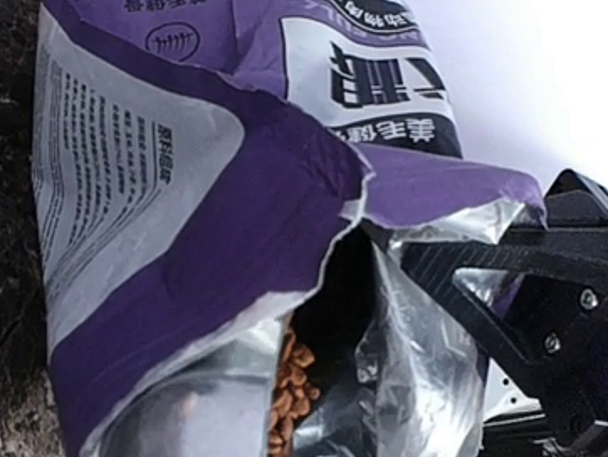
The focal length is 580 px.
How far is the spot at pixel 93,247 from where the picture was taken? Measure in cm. Looks like 14.5cm.
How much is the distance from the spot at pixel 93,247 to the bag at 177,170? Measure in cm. Roughly 3.1cm in a straight line.
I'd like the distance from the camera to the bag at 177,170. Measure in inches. I'd say 5.5in.
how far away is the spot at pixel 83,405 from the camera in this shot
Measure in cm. Its depth is about 11.1cm.
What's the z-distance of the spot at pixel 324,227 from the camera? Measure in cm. Roughly 10.7cm.
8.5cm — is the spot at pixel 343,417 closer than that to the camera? no
